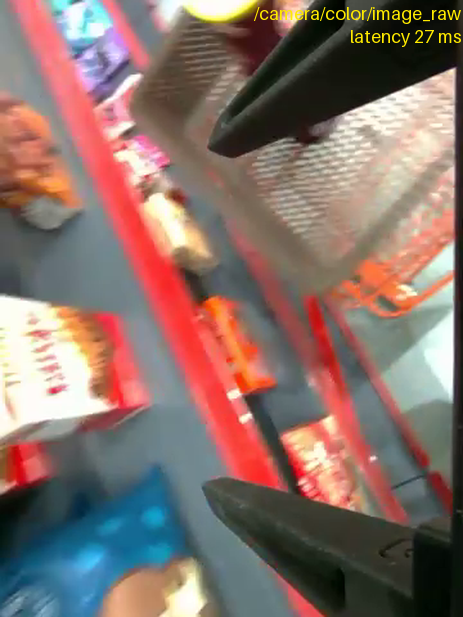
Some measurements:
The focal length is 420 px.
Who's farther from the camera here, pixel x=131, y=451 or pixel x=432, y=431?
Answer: pixel x=432, y=431
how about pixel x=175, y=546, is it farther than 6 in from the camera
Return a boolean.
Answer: true
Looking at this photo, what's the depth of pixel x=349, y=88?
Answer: ~3.8 in
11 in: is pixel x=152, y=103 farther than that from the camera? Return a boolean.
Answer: true
